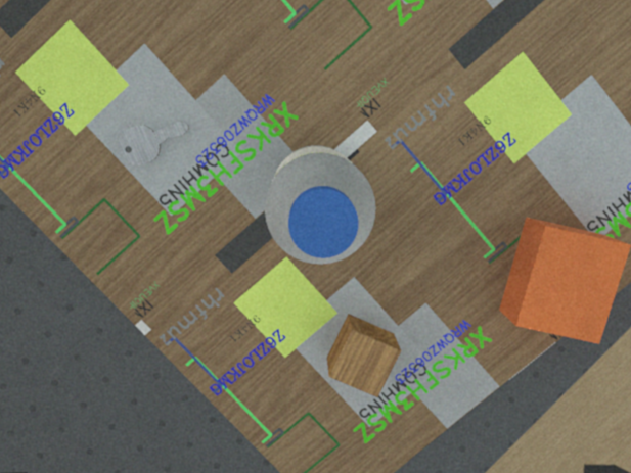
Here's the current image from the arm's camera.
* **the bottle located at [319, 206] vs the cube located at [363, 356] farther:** The cube.
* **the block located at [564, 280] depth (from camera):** 0.389 meters.
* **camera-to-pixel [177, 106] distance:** 0.398 meters.
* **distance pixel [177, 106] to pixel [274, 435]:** 0.227 meters.
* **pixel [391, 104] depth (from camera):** 0.401 meters.
